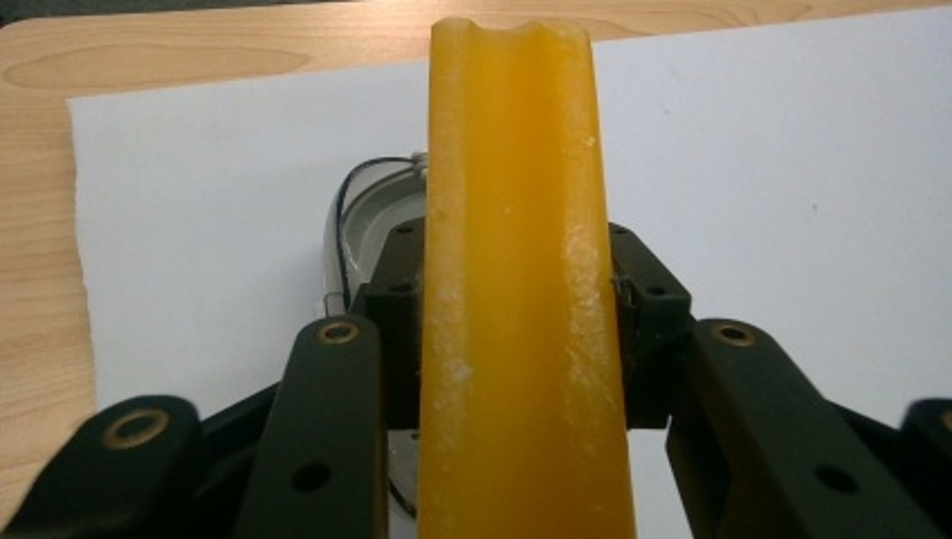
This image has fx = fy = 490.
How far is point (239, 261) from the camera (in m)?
0.20
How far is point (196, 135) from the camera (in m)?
0.21
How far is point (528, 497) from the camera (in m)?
0.07
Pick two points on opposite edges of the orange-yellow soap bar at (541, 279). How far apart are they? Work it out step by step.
Actual span ≈ 3.1 cm
Endpoints: (425, 279), (609, 279)
Span in the image = 609 - 425 = 184 px
